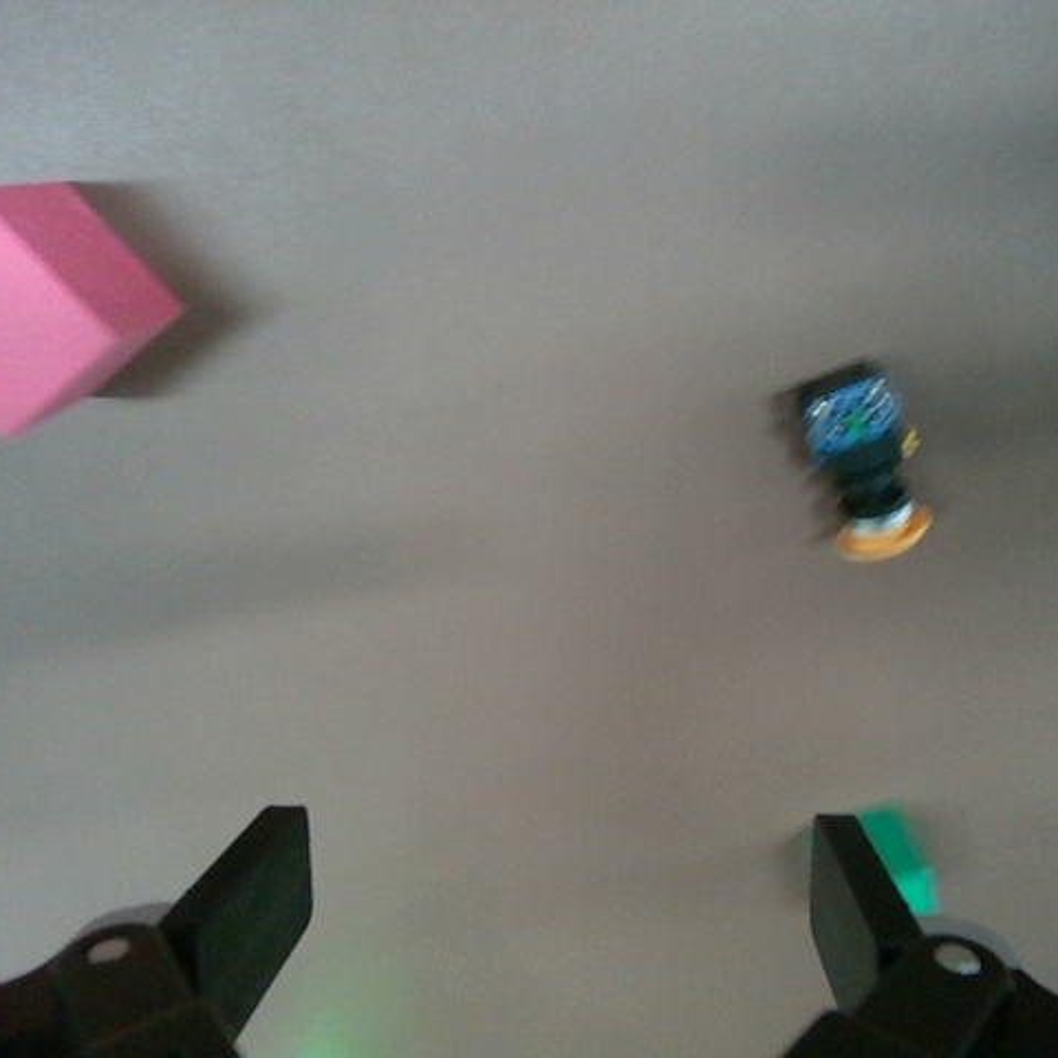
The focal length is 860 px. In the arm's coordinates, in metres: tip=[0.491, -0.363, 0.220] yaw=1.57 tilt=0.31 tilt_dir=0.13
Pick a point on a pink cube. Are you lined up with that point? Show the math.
Pink cube: at (27, 303)
Going straight down, the gripper lands at: (567, 480)
Offset right in the image ≈ -0.174 m
Offset up in the image ≈ 0.090 m
Image right, in the arm's axes = (cos(yaw), sin(yaw)) = (cos(1.57), sin(1.57)) = (0.001, 1.000)
Image up, in the arm's axes = (-sin(yaw), cos(yaw)) = (-1.000, 0.001)
Move = offset right * image right + offset up * image up = -0.174 * (0.001, 1.000) + 0.090 * (-1.000, 0.001) = (-0.090, -0.174) m
New position = tip + move = (0.491, -0.363) + (-0.090, -0.174) = (0.401, -0.537) m
Distance to move = sqrt((-0.090)^2 + (-0.174)^2) = 0.196 m
Lined up (within 0.02 m)? 0.196 >= 0.02, so no
